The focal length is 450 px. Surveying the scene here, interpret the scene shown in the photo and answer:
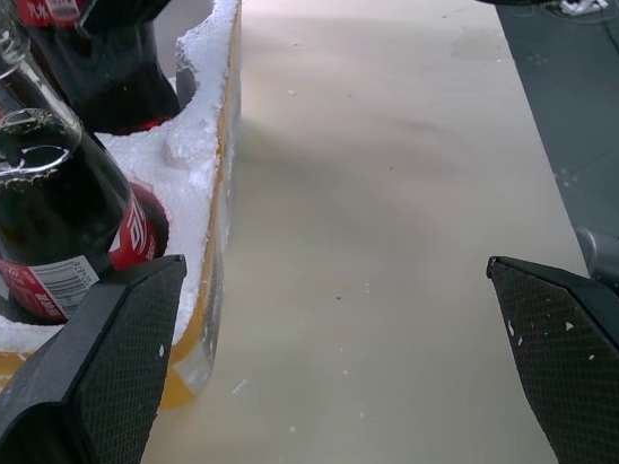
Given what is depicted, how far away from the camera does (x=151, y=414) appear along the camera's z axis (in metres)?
0.077

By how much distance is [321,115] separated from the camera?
32.0 cm

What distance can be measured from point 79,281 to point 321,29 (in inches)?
13.13

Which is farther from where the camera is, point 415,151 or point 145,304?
point 415,151

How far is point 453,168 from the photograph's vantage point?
0.303m

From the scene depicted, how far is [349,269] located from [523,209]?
0.128m

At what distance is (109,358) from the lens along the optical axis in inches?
2.51

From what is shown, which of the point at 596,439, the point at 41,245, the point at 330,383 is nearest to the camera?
the point at 596,439

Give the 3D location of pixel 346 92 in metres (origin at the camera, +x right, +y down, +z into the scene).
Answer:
(0.028, -0.107, 0.341)

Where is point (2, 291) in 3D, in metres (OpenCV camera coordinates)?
(-0.096, 0.019, 0.134)

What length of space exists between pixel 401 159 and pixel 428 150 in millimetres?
24

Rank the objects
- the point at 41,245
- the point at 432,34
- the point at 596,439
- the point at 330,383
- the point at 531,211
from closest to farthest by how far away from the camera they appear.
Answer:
1. the point at 596,439
2. the point at 41,245
3. the point at 330,383
4. the point at 531,211
5. the point at 432,34

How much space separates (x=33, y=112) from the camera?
0.355ft

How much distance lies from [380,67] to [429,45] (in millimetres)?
63

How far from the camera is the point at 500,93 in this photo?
1.194ft

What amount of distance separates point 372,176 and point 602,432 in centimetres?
23.3

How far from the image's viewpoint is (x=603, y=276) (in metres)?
0.441

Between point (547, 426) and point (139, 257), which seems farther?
point (139, 257)

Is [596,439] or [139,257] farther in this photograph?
[139,257]

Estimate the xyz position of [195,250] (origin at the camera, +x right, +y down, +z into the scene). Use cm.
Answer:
(-3.6, 0.6, 13.9)

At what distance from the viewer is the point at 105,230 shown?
4.98 inches

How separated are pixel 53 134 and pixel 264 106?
0.219 m

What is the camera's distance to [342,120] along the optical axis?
320 mm
